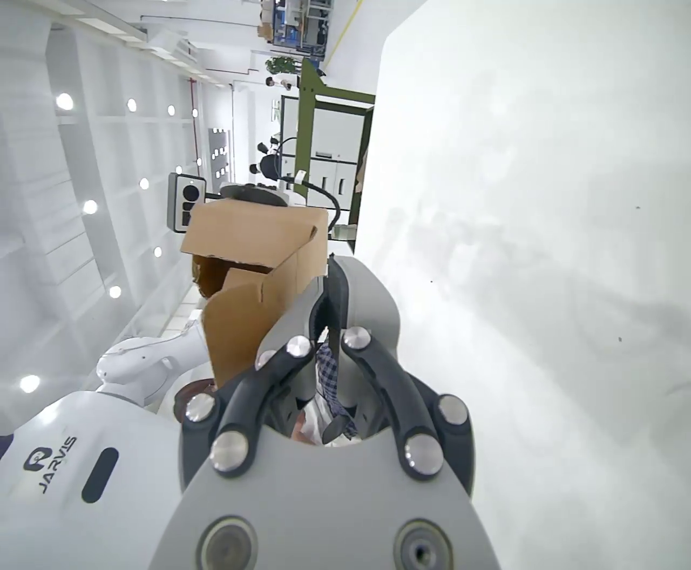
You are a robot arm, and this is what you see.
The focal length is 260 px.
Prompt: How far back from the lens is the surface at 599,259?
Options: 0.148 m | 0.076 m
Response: 0.148 m

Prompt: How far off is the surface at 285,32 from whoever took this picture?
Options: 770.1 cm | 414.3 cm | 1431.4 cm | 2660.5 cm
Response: 414.3 cm

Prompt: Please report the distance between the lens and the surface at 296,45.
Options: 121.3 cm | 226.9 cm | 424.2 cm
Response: 424.2 cm

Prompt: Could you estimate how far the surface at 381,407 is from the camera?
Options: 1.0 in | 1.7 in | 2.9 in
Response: 2.9 in

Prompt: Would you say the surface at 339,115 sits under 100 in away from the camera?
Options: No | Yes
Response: Yes

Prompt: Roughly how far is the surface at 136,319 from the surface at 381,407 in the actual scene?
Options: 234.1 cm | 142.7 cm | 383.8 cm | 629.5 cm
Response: 629.5 cm

